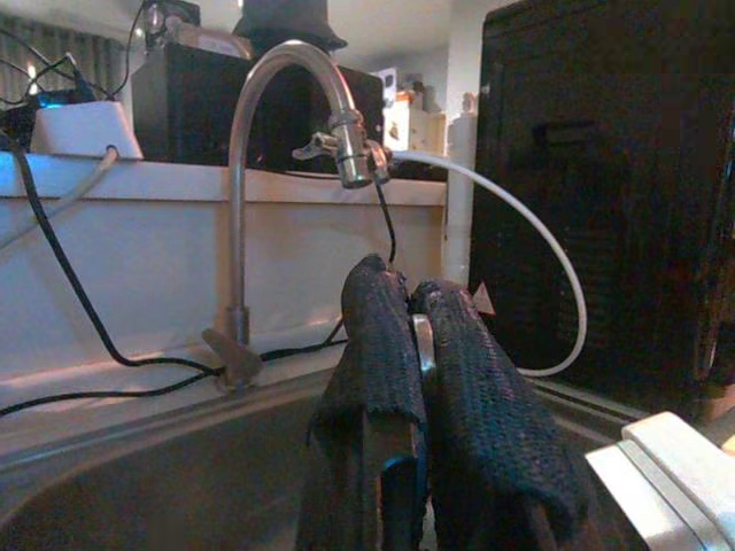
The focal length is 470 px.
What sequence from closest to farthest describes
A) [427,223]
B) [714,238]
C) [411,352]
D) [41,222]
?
[411,352]
[41,222]
[714,238]
[427,223]

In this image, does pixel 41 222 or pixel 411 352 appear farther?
pixel 41 222

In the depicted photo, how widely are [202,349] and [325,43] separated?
43.8 cm

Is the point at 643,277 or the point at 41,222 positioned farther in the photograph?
the point at 643,277

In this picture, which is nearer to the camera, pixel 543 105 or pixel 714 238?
pixel 714 238

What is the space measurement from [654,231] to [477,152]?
0.741 ft

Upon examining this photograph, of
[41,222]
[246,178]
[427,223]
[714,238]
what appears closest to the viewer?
[41,222]

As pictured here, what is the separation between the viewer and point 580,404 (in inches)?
19.82

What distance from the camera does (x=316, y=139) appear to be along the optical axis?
346 millimetres

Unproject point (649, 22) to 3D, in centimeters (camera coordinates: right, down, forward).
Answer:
(25.4, -23.9, 41.5)

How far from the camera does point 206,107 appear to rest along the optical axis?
0.516m

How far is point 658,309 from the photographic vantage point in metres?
0.450

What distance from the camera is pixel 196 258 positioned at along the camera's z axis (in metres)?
0.498

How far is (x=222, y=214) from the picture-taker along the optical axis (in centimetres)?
50.4

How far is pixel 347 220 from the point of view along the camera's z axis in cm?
63.7

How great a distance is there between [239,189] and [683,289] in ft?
1.435

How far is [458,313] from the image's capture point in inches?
3.23

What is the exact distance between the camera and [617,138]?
1.480 ft

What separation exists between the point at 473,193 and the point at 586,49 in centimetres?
20.6

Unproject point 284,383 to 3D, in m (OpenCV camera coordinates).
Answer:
(-0.099, 0.116, 0.527)

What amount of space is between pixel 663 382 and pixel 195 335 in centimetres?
49.3

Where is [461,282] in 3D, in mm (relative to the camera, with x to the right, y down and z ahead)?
(122, 1, 633)

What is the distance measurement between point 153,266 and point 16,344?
132mm
